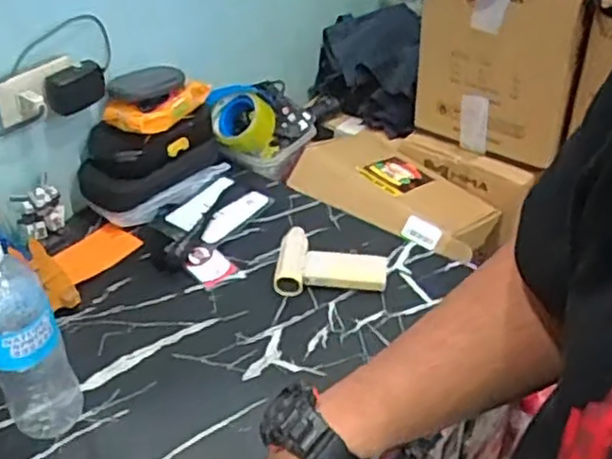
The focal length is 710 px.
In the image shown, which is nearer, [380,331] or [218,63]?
[380,331]

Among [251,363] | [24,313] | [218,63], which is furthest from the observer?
[218,63]

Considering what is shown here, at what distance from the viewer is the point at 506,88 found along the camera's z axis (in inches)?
43.93

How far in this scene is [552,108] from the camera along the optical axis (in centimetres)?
110.4

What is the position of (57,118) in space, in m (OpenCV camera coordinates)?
(-0.355, -0.158, 0.987)

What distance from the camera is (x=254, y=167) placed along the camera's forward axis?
1153mm

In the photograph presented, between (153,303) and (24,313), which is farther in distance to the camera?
(153,303)

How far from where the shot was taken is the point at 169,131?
1.027 metres

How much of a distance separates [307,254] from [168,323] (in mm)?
204

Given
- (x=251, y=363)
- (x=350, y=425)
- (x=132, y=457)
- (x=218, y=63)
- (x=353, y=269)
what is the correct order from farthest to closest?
(x=218, y=63)
(x=353, y=269)
(x=251, y=363)
(x=132, y=457)
(x=350, y=425)

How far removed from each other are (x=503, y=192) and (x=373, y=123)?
272mm

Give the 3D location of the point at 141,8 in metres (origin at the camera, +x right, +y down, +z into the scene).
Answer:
(-0.293, -0.393, 1.244)

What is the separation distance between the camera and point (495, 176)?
47.24 inches

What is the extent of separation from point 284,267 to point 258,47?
2.498 ft

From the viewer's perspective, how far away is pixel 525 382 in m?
0.475

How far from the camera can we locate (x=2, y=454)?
757mm

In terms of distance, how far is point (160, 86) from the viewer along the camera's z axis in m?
1.033

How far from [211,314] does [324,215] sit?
249 mm

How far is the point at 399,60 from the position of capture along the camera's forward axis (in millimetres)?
1337

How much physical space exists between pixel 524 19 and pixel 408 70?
0.991 feet

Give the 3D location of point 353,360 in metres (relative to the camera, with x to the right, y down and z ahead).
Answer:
(0.055, 0.155, 0.851)

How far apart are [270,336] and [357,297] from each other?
0.420ft

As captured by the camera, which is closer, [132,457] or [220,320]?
[132,457]
